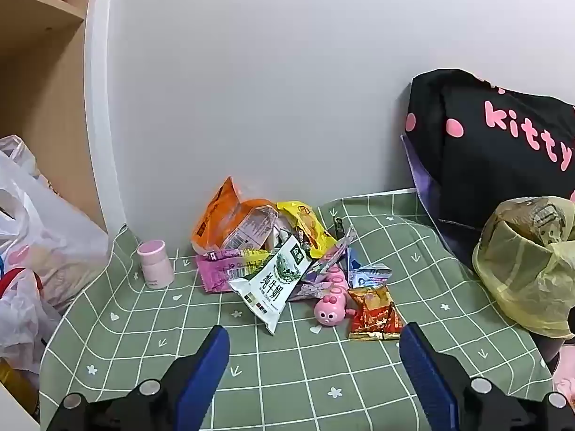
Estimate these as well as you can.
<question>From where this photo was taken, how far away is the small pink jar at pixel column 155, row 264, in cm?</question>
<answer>40.7 cm</answer>
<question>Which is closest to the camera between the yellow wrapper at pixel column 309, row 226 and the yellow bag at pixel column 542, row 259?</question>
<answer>the yellow bag</answer>
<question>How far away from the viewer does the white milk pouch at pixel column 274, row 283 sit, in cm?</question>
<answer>37.4 cm</answer>
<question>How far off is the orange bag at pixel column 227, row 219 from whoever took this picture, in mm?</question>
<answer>479 mm</answer>
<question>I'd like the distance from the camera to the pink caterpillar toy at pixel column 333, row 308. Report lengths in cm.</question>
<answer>34.4 cm</answer>
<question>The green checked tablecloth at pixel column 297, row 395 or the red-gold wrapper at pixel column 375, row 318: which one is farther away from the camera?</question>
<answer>the red-gold wrapper</answer>
